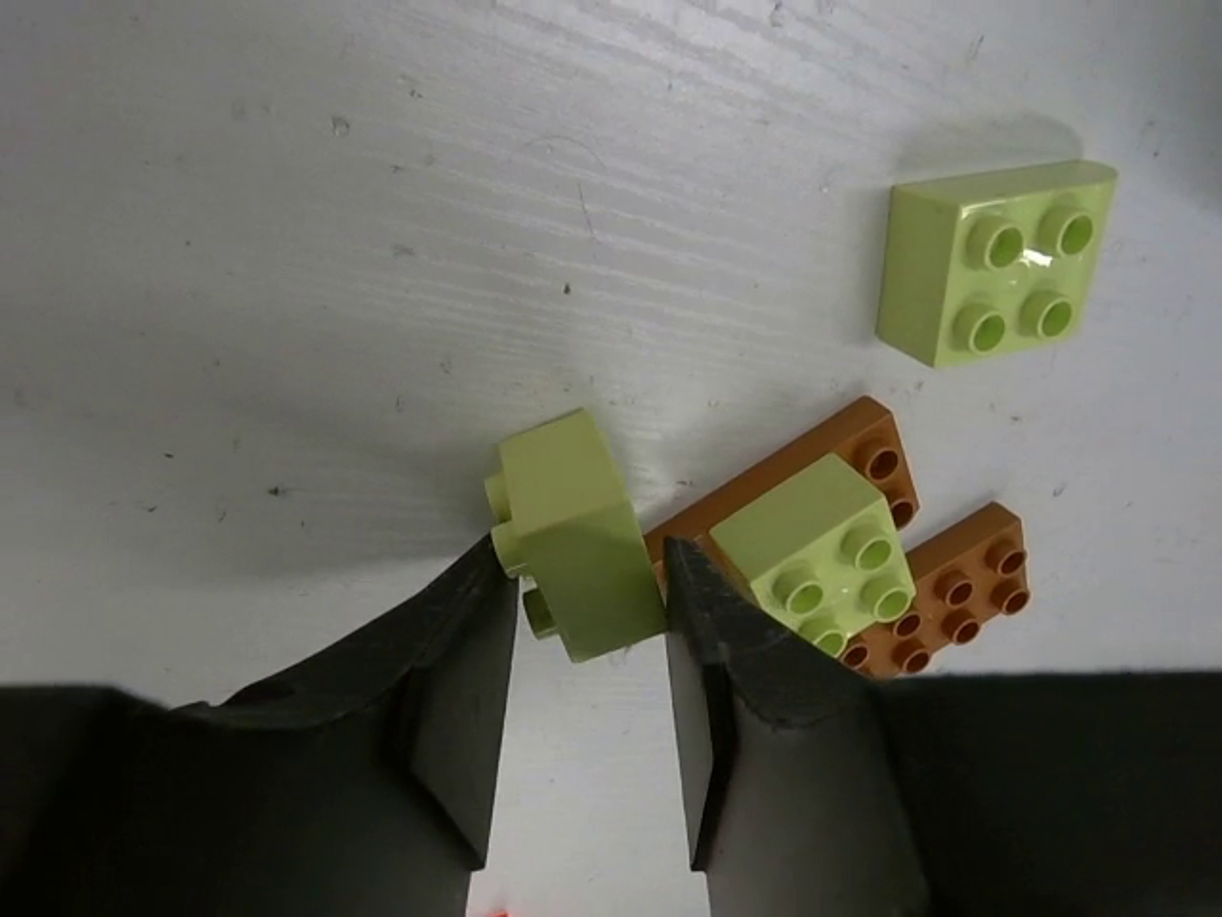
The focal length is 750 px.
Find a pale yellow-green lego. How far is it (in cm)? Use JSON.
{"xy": [568, 532], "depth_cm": 12.3}
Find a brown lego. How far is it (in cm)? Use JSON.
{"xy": [863, 446], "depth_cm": 16.0}
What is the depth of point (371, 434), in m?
0.134
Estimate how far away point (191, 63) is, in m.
0.101
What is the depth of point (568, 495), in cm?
12.6
